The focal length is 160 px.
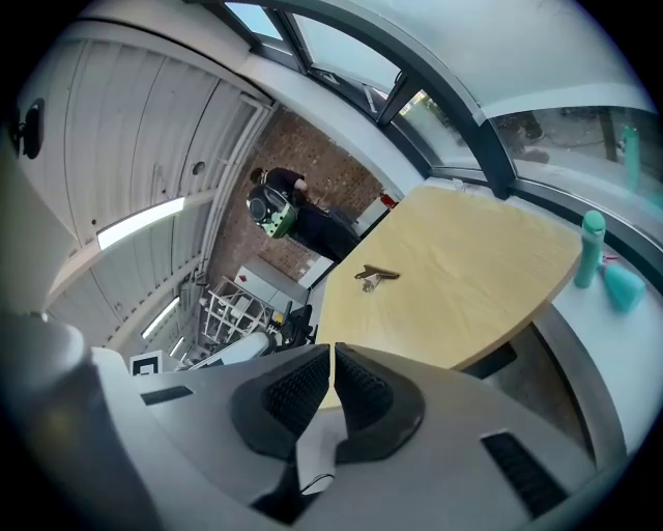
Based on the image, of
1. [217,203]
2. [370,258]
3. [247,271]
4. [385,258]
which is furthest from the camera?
[247,271]

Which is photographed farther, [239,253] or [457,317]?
[239,253]

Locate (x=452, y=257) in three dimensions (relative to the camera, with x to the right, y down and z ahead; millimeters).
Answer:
(230, -16, 255)

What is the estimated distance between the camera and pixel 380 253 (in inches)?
20.00

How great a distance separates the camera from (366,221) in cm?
260.2

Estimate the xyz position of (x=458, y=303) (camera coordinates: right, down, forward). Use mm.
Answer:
(196, 58, 199)

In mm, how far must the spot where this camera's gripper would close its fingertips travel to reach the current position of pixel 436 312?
217

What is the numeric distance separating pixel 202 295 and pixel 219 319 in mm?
1030

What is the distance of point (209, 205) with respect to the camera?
2716mm

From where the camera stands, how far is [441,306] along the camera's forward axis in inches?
8.76

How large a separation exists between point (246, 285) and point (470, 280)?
347.0cm

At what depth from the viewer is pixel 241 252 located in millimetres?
3264

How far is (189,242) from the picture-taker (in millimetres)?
2735

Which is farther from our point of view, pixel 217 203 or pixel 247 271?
pixel 247 271

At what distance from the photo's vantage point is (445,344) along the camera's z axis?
179 millimetres

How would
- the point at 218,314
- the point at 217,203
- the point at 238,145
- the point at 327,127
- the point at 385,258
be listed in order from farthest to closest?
the point at 218,314
the point at 217,203
the point at 238,145
the point at 327,127
the point at 385,258

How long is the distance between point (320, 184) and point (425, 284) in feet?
8.532

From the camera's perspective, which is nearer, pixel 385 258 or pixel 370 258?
pixel 385 258

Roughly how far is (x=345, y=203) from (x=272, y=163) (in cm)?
143.7

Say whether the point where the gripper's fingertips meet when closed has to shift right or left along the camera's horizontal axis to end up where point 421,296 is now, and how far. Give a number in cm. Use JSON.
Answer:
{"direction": "right", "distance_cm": 17.8}

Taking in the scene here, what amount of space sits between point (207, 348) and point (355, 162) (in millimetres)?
6711

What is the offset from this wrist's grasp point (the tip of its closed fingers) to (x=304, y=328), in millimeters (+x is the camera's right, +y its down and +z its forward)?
(-263, 560, 1359)

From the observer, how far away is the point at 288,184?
1213 mm

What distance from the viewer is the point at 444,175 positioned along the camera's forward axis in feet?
3.206

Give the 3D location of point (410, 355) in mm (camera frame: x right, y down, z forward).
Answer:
(127, 144, 216)

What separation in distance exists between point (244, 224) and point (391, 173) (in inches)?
111.27

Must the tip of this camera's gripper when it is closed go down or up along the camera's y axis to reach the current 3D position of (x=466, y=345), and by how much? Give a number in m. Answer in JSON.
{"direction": "down", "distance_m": 0.052}
